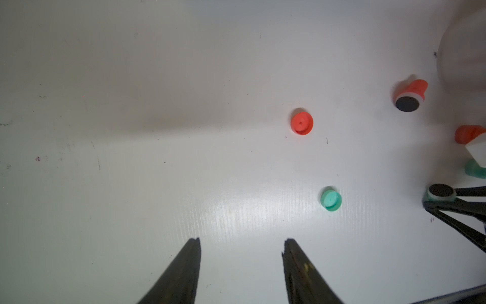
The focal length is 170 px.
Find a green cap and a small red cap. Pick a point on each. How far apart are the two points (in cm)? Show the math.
Green cap: pixel (331, 200), depth ≈ 23.1 cm
Small red cap: pixel (302, 121), depth ≈ 21.0 cm
Offset across the image ≈ 10.7 cm
Depth offset = 23.1 - 21.0 = 2.1 cm
Total distance = √(offset across the image² + depth offset²) = √(10.7² + 2.1²) = 10.9 cm
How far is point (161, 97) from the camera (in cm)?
18.7
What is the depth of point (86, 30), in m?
0.170
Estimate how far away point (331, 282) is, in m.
0.251
